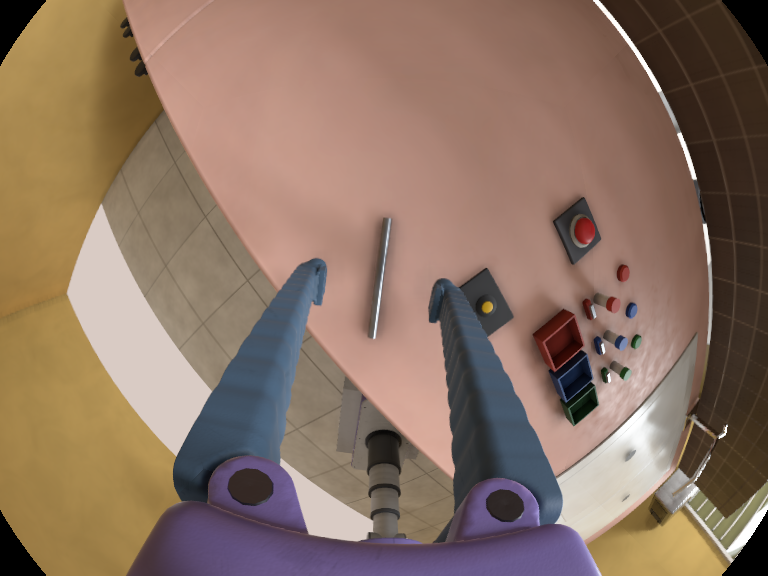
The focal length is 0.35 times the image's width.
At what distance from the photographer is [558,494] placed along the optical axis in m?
0.044

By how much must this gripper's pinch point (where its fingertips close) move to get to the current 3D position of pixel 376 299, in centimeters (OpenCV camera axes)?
(-0.3, 1.3, 4.2)

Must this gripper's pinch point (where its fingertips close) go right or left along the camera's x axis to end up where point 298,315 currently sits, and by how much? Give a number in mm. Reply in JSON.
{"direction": "left", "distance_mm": 42}

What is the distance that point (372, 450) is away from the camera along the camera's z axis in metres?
1.141

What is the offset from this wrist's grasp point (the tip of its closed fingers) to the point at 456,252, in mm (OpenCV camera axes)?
(103, -49, 41)

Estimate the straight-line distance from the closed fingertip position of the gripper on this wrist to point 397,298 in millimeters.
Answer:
60

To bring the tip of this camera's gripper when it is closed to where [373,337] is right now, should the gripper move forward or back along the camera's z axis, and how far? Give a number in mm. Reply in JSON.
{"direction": "forward", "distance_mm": 54}

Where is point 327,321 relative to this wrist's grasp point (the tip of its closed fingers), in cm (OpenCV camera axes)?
(-7.2, 4.5, 5.9)

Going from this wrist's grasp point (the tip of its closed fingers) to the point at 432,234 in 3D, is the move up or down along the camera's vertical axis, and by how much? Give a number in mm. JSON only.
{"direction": "up", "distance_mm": 71}

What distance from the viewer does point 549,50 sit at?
0.266 meters

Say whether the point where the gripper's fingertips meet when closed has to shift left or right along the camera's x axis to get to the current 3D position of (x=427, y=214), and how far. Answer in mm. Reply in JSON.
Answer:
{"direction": "right", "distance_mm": 62}

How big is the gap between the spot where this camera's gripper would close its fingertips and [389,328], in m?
0.084

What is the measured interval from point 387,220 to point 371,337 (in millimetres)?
155

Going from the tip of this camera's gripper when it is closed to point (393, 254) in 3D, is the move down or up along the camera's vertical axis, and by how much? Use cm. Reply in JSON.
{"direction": "up", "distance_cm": 4.5}

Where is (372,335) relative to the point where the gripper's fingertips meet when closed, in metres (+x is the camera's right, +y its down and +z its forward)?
(-0.009, 0.062, 0.053)

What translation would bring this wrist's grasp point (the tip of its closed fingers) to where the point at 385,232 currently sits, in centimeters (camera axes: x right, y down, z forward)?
(0.8, -7.0, 2.3)

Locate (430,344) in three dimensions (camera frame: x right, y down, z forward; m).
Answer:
(0.066, 0.081, 0.373)

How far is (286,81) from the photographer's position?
0.932 feet
